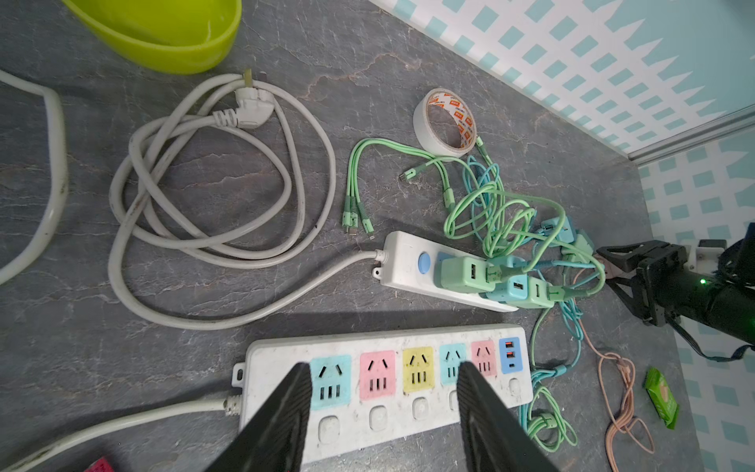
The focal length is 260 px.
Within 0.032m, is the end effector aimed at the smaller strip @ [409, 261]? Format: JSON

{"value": false}

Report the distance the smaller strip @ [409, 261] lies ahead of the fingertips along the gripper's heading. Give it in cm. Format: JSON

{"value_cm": 15.9}

